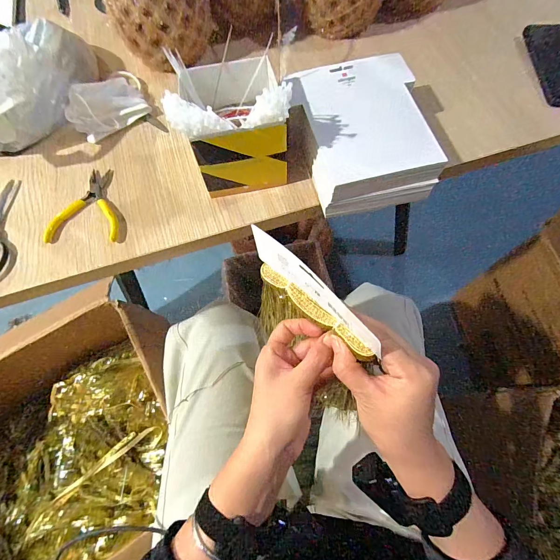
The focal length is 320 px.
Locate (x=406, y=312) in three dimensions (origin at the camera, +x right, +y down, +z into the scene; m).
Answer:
(0.226, 0.059, 0.574)

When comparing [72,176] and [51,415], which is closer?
[72,176]

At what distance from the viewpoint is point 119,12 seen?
17.06 inches

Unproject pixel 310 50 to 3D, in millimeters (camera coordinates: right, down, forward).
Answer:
(49, -371, 521)

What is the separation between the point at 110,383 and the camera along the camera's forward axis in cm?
78.3

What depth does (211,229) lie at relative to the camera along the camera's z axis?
397 mm

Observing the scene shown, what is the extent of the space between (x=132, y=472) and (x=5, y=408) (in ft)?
1.18

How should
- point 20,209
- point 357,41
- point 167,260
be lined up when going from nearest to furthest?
point 20,209, point 357,41, point 167,260

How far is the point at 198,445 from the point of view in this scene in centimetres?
46.1

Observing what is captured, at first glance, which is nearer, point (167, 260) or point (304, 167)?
point (304, 167)

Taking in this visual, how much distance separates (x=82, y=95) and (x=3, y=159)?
157mm

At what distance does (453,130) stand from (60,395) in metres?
0.98

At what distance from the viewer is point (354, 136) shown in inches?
14.25

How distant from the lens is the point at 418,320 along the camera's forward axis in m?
0.59

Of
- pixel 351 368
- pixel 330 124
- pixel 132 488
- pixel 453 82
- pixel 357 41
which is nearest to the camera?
pixel 351 368

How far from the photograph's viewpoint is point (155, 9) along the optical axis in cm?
42.7

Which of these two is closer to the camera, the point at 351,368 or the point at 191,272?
the point at 351,368

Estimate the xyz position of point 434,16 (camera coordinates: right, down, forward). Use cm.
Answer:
(26.2, -44.6, 54.4)

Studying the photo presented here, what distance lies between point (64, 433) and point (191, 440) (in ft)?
1.69

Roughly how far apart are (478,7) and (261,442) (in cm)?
75.3

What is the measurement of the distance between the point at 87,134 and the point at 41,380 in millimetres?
703

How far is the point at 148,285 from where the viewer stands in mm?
1123

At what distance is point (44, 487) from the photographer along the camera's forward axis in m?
0.71
